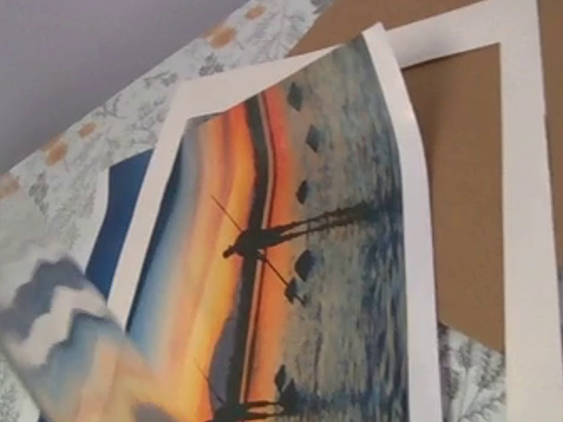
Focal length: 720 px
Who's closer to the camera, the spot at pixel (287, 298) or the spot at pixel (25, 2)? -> spot at pixel (287, 298)
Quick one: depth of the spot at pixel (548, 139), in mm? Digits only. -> 409
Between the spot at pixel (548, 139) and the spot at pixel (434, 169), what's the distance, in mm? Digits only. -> 67
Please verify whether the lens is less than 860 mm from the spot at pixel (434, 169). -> Yes
